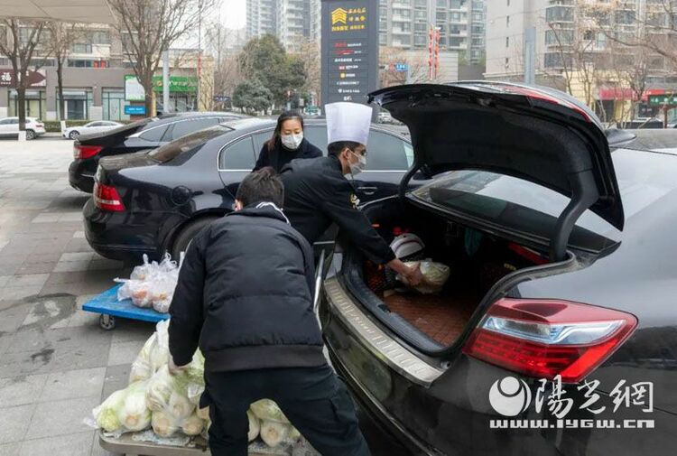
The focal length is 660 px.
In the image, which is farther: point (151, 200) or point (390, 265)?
point (151, 200)

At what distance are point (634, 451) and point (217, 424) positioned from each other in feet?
4.66

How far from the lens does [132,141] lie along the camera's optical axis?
10.3 meters

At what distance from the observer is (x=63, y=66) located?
56875mm

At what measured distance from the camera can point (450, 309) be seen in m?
3.63

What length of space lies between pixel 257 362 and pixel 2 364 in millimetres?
2847

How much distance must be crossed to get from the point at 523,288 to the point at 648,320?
0.39 meters

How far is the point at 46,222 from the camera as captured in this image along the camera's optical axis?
9.27 m

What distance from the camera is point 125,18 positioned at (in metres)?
19.8

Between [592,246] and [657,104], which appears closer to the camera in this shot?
[592,246]

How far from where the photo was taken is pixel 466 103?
275 cm

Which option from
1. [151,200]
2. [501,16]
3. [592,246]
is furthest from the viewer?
[501,16]

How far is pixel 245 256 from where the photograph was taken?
2314 mm

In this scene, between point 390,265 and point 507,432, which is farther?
point 390,265

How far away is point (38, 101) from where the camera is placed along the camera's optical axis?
180 ft

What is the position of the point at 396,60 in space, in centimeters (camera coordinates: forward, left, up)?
(5456, -484, 1389)

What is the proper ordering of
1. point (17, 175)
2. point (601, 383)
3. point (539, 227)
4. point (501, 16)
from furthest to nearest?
point (501, 16), point (17, 175), point (539, 227), point (601, 383)

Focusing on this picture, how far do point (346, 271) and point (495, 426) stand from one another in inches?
56.0

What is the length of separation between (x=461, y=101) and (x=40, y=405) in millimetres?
2848

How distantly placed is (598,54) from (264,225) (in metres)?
26.5

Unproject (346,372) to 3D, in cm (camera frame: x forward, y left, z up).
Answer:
(290, -3, -64)

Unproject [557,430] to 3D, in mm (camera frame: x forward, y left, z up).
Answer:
(2006, -669, -618)

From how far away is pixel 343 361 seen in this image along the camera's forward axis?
2.92 metres
